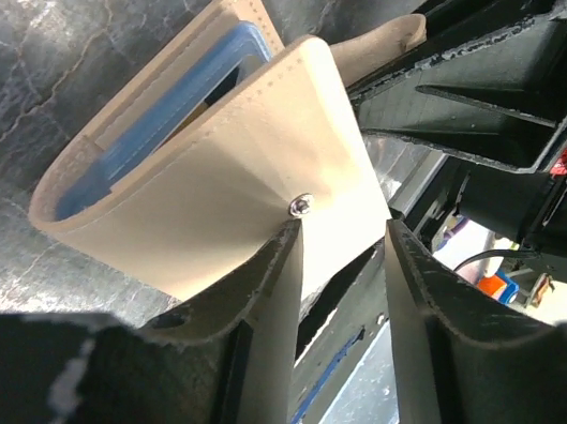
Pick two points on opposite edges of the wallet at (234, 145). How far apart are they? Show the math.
Actual size ≈ 7.8 cm
Opposite edges: (94, 118), (373, 172)
Apparent size = √((373 − 94)² + (172 − 118)²) = 284 px
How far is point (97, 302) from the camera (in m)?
0.134
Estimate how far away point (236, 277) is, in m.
0.094
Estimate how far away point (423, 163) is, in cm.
31.2
